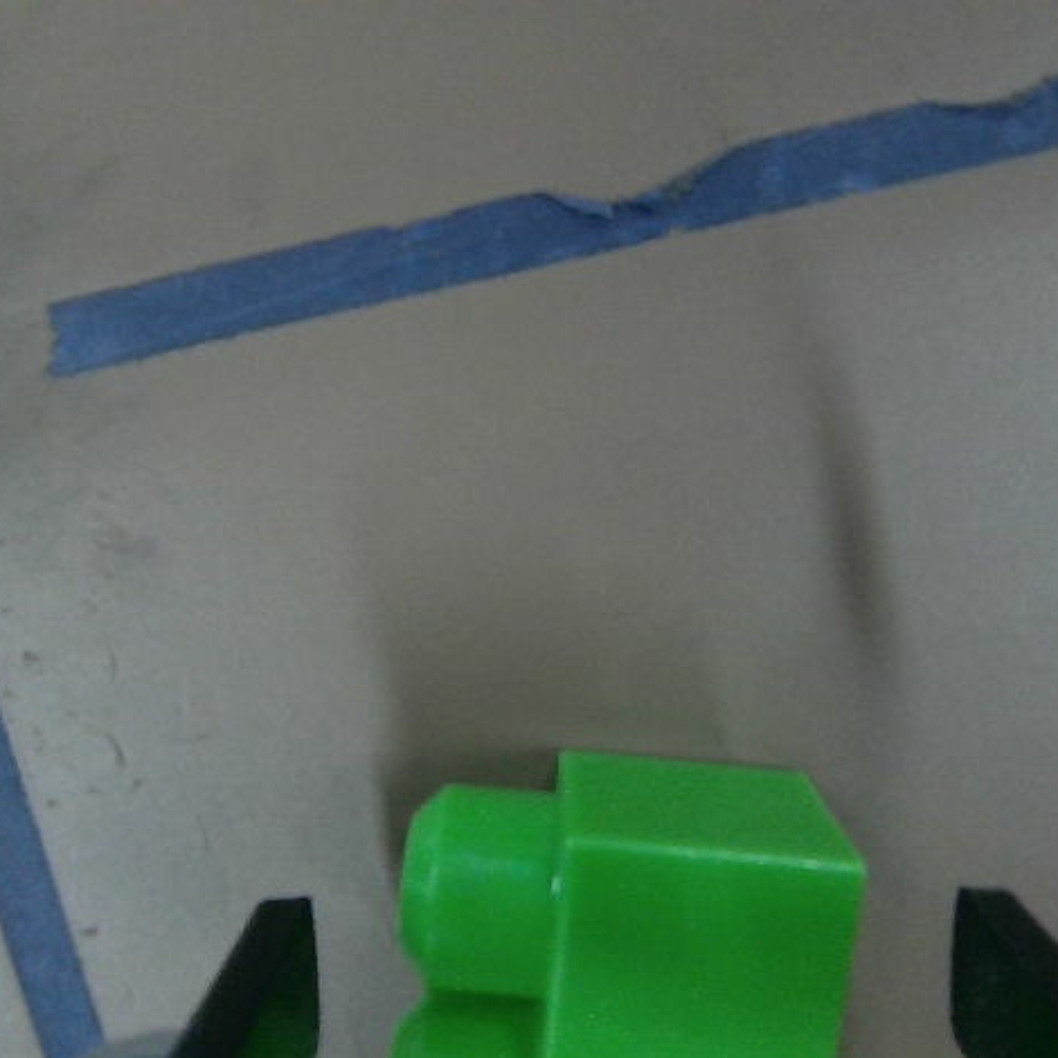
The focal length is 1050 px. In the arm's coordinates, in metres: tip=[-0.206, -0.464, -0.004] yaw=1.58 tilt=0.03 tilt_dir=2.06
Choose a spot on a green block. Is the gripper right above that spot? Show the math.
Green block: at (649, 921)
Going straight down, the gripper lands at: (628, 917)
Offset right in the image ≈ 0.000 m
Offset up in the image ≈ 0.014 m
Image right, in the arm's axes = (cos(yaw), sin(yaw)) = (cos(1.58), sin(1.58)) = (-0.009, 1.000)
Image up, in the arm's axes = (-sin(yaw), cos(yaw)) = (-1.000, -0.009)
Move = offset right × image right + offset up × image up = 0.000 × (-0.009, 1.000) + 0.014 × (-1.000, -0.009) = (-0.014, 0.000) m
Goal = tip + move = (-0.206, -0.464) + (-0.014, 0.000) = (-0.220, -0.464) m
Length of the move = √((-0.014)² + 0.000²) = 0.014 m
Lined up (within 0.02 m)? 0.014 < 0.02, so yes
